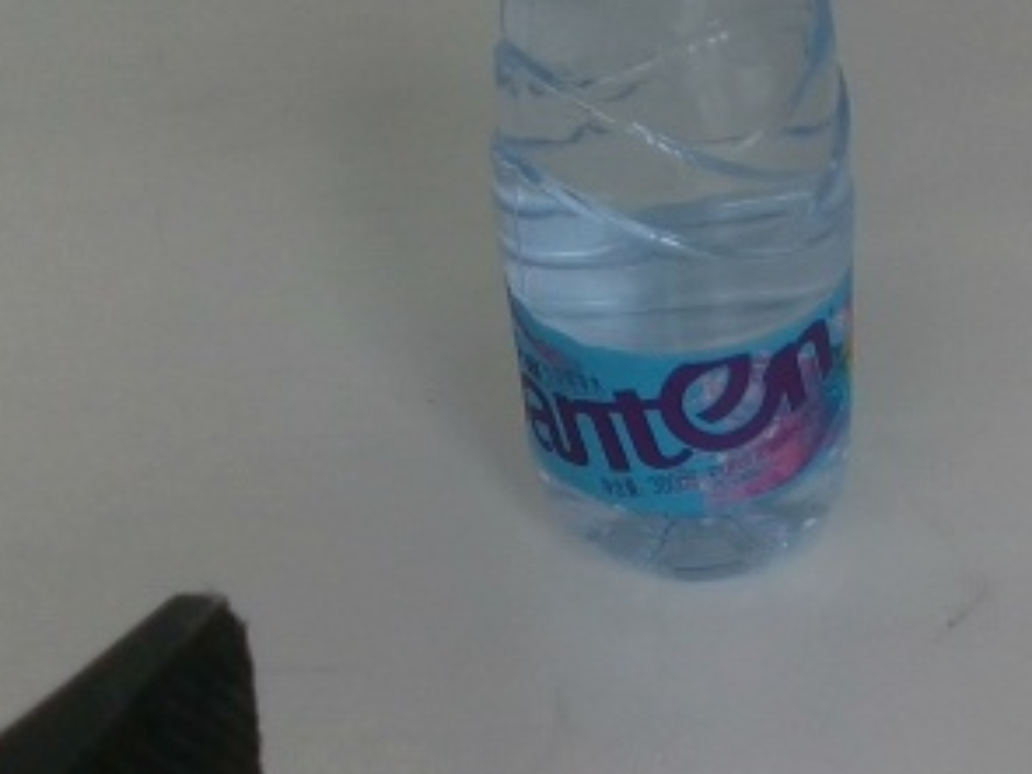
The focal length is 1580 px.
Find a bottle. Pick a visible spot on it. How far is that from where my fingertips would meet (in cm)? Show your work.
Where the fingertips would meet: at (706, 702), depth ≈ 11.9 cm
Bottle: at (669, 82), depth ≈ 25.3 cm
Ahead = object depth - fingertip depth = 25.3 - 11.9 = 13.4 cm
Right of the fingertips ≈ 0.2 cm
Down from the fingertips ≈ -6.3 cm
Total distance = √(ahead² + right² + down²) = √(13.4² + 0.2² + (-6.3)²) = 14.8 cm
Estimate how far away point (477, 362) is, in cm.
38.3
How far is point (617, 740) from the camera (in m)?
0.291
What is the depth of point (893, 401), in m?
0.360
